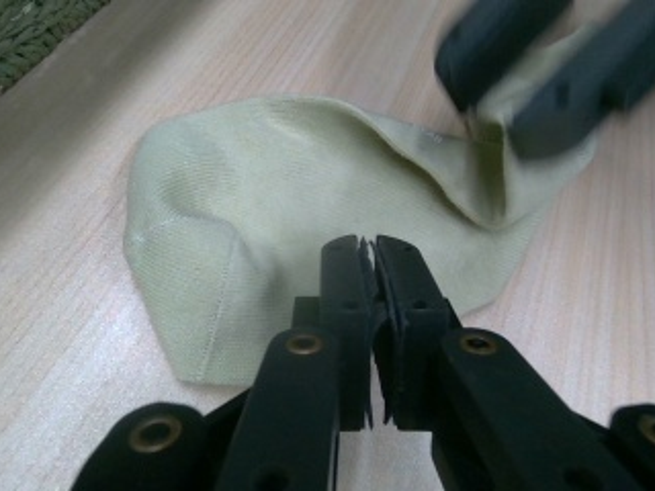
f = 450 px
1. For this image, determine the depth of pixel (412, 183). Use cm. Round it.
~13 centimeters
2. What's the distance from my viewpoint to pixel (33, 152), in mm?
~110 millimeters
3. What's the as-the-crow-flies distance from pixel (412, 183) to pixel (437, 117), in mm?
~35 millimeters
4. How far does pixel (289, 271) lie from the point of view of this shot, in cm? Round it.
~10 centimeters
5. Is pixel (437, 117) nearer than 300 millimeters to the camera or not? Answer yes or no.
yes
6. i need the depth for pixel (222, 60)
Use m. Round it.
~0.14 meters
